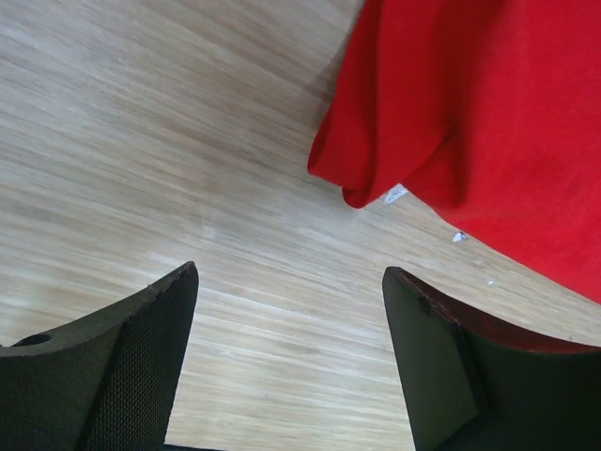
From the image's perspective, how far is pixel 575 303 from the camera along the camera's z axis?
23.3cm

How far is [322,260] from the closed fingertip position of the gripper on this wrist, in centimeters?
3.5

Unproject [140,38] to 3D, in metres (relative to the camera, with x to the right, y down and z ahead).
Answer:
(-0.053, -0.062, 0.119)

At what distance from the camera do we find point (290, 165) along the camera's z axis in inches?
5.99

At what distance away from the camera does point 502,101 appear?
5.68 inches

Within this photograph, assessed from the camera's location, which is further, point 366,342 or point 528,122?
point 366,342

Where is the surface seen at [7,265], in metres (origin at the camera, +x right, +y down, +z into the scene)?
(-0.126, 0.016, 0.156)

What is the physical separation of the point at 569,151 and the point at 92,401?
20.3cm

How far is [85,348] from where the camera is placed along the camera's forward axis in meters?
0.069

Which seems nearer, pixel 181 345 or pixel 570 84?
pixel 181 345

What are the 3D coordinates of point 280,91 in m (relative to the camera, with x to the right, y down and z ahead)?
(-0.008, -0.050, 0.136)

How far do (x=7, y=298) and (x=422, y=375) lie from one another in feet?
0.582

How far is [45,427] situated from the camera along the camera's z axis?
0.060 metres

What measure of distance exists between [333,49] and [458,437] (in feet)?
0.405

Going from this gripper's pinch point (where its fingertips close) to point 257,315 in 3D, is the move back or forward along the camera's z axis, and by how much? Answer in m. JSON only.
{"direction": "forward", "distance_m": 0.045}

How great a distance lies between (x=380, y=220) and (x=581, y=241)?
0.393ft

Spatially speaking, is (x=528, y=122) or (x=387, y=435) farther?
(x=387, y=435)

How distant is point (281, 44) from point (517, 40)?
89mm

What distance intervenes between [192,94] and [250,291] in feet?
0.318

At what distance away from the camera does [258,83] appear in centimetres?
13.3

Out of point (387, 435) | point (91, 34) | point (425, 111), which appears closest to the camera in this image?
point (91, 34)

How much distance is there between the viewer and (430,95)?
0.142 m

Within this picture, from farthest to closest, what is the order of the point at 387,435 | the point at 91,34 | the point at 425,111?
the point at 387,435 > the point at 425,111 > the point at 91,34

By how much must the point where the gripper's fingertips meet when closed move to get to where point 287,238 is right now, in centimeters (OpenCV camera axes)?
(-0.3, -1.3, 2.2)

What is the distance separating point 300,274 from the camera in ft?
0.604

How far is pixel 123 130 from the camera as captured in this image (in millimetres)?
134

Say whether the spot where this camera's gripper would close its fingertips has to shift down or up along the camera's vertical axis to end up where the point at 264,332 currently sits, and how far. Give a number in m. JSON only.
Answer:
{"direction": "down", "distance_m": 0.039}
